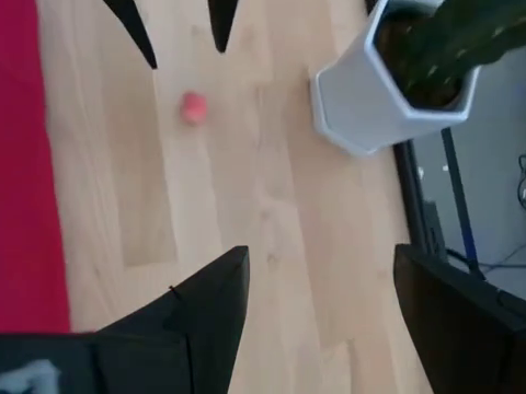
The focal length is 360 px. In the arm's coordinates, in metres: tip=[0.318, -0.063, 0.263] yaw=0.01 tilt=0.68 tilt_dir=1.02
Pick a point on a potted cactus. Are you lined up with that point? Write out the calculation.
Potted cactus: pixel (392, 92)
Where the gripper would land if it went straight down: (190, 267)
Gap right in the image ≈ 0.149 m
Gap up in the image ≈ 0.153 m
Image right, in the arm's axes = (cos(yaw), sin(yaw)) = (cos(0.01), sin(0.01)) = (1.000, 0.010)
Image up, in the arm's axes = (-sin(yaw), cos(yaw)) = (-0.010, 1.000)
Move = gap right · image right + gap up · image up = 0.149 · (1.000, 0.010) + 0.153 · (-0.010, 1.000) = (0.147, 0.154) m
Target = tip + move = (0.318, -0.063) + (0.147, 0.154) = (0.465, 0.091) m
Distance to move = √(0.147² + 0.154²) = 0.213 m
Lined up (within 0.02 m)? 0.213 ≥ 0.02, so no
